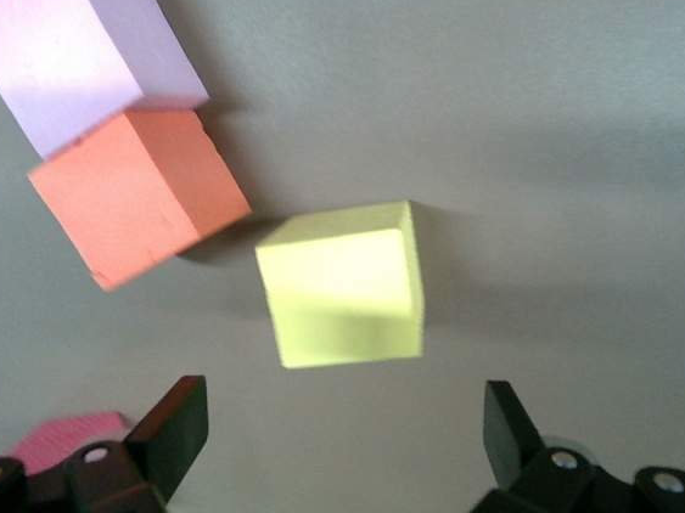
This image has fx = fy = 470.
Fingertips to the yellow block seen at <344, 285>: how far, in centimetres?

5.4

